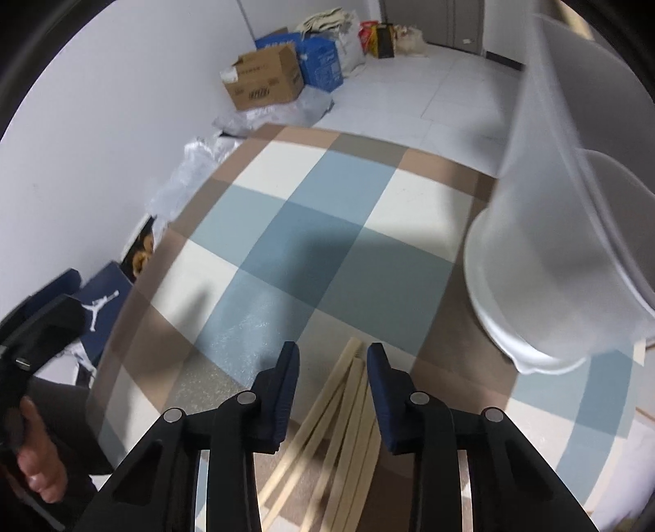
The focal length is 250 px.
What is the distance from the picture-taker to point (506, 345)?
10.3 centimetres

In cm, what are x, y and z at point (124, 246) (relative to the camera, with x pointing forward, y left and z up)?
(67.7, 76.8, 13.9)

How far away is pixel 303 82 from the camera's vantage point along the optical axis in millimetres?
834

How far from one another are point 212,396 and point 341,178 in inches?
6.94

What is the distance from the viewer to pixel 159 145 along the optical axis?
628 millimetres

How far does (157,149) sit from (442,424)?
101.1 centimetres

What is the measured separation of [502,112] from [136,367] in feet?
4.67

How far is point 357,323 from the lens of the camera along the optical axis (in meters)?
0.14

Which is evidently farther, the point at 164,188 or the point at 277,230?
the point at 164,188

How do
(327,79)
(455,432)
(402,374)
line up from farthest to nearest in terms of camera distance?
1. (327,79)
2. (402,374)
3. (455,432)

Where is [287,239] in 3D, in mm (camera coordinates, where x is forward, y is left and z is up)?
(165, 31, 30)

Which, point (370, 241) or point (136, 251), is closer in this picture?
point (370, 241)

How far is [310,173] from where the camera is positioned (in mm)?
186

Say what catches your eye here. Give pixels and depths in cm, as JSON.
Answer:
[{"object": "checked table mat", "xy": [310, 228], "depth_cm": 16.6}, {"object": "translucent grey utensil holder", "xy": [549, 254], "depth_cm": 5.6}]

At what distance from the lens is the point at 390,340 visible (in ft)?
0.43

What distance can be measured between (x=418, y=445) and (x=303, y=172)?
0.632 feet

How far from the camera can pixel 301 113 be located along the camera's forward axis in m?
0.78

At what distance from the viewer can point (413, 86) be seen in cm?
90.8
